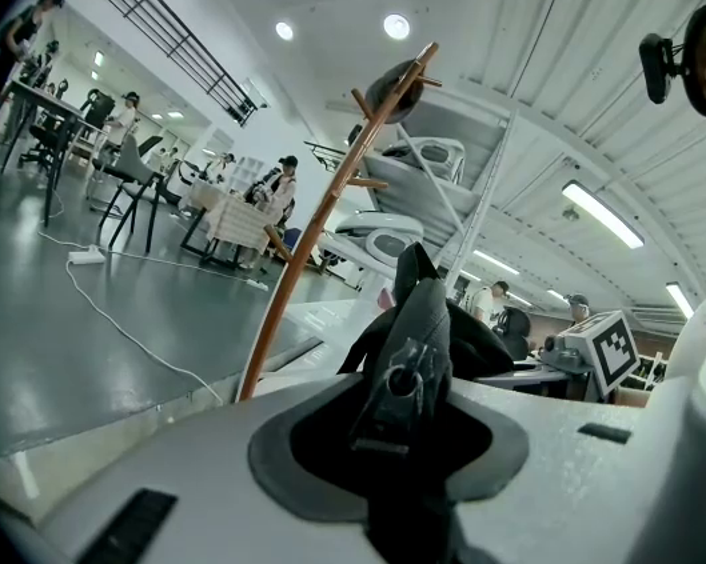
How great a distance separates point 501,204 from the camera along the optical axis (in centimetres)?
258.6

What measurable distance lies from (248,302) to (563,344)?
1920 mm

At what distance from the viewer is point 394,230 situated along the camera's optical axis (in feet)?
2.54

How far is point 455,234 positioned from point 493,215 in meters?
2.67

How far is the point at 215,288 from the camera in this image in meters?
1.57

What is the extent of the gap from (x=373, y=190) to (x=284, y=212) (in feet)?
5.85

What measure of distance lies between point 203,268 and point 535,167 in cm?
368.7

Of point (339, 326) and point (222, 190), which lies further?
point (222, 190)

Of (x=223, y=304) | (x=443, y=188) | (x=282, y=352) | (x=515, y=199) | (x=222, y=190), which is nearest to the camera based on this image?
(x=443, y=188)

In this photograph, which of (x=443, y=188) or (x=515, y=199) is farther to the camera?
(x=515, y=199)

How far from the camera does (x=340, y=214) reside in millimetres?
5324

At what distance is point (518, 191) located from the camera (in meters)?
2.07

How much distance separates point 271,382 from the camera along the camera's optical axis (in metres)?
1.07

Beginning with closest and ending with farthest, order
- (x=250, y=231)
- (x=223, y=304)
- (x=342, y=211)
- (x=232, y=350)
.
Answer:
(x=232, y=350)
(x=223, y=304)
(x=250, y=231)
(x=342, y=211)

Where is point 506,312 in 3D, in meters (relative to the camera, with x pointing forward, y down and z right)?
(1.073, 0.208, 0.981)

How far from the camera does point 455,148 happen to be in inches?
26.50

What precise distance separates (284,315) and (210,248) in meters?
1.99

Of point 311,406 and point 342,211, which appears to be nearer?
point 311,406

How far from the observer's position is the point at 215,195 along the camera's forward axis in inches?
63.22

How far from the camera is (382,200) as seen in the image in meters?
1.27

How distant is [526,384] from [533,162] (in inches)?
105.68

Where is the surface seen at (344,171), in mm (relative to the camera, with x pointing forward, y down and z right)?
(411, -243, -22)

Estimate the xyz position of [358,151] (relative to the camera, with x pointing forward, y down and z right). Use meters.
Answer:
(0.407, -0.295, 0.005)
